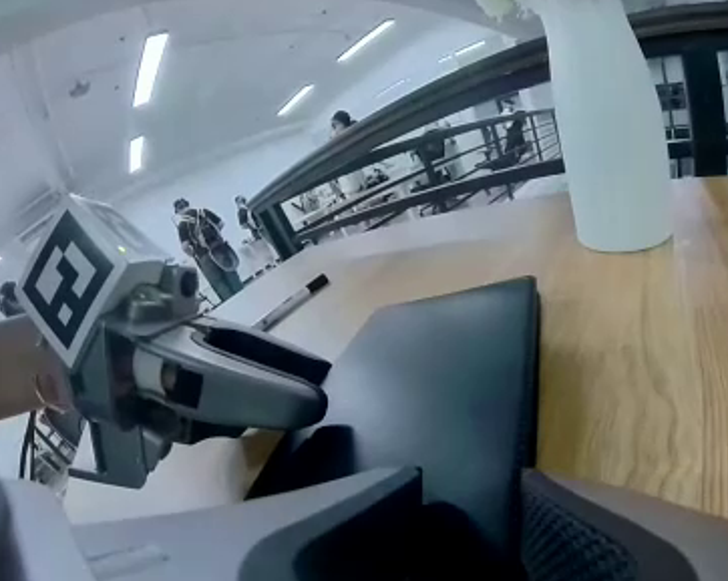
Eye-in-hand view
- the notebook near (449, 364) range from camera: 14.0cm
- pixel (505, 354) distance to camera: 12.6cm
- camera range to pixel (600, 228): 20.0cm
